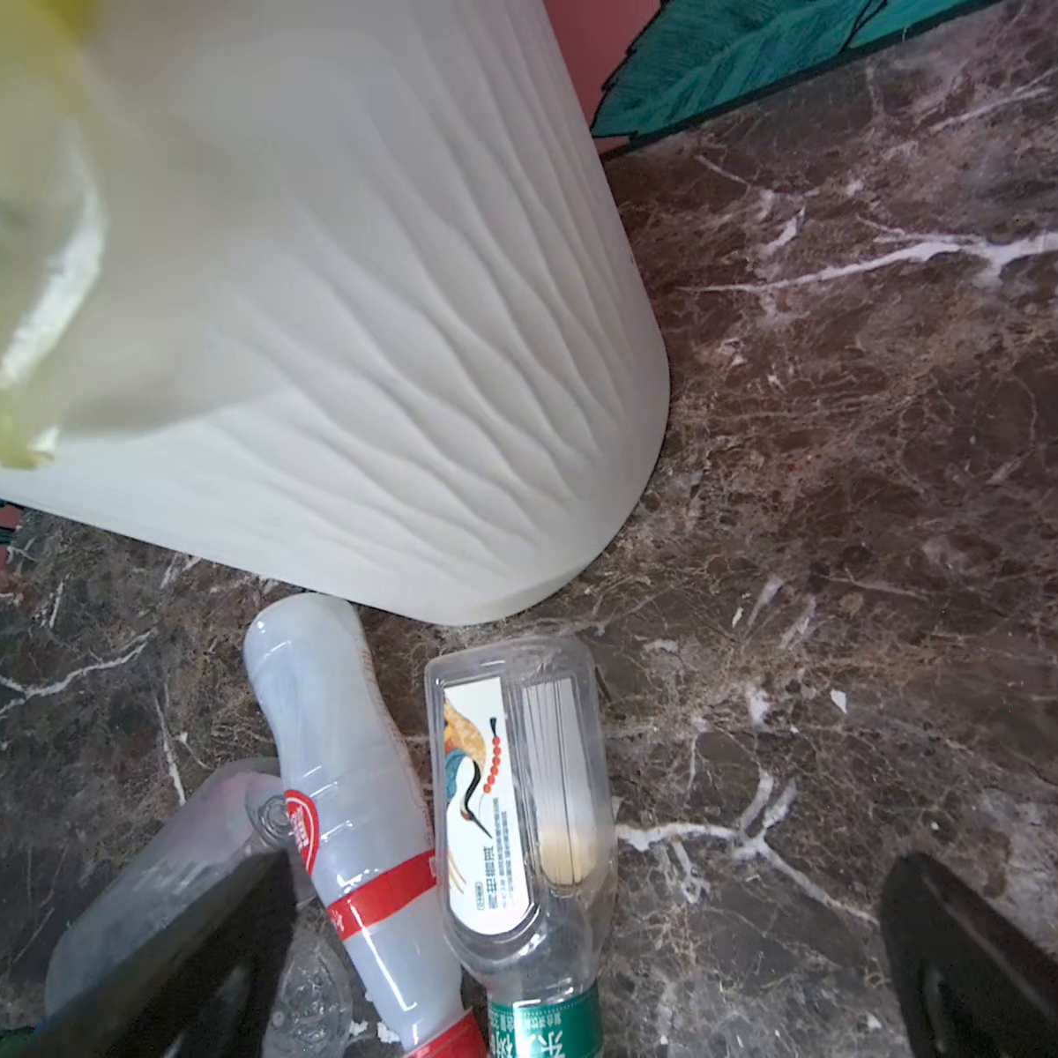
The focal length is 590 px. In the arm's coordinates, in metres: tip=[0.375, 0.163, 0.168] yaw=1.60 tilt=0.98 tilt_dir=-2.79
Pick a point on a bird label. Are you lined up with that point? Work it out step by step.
Bird label: pixel (484, 823)
Going straight down, the gripper lands at: (761, 865)
Offset right in the picture ≈ -0.082 m
Offset up in the picture ≈ 0.011 m
Picture right, in the arm's axes = (cos(yaw), sin(yaw)) = (cos(1.60), sin(1.60)) = (-0.029, 1.000)
Picture up, in the arm's axes = (-sin(yaw), cos(yaw)) = (-1.000, -0.029)
Move = offset right × picture right + offset up × picture up = -0.082 × (-0.029, 1.000) + 0.011 × (-1.000, -0.029) = (-0.009, -0.082) m
Goal = tip + move = (0.375, 0.163) + (-0.009, -0.082) = (0.366, 0.081) m
Length of the move = √((-0.009)² + (-0.082)²) = 0.082 m
Lined up (within 0.02 m)? 0.082 ≥ 0.02, so no
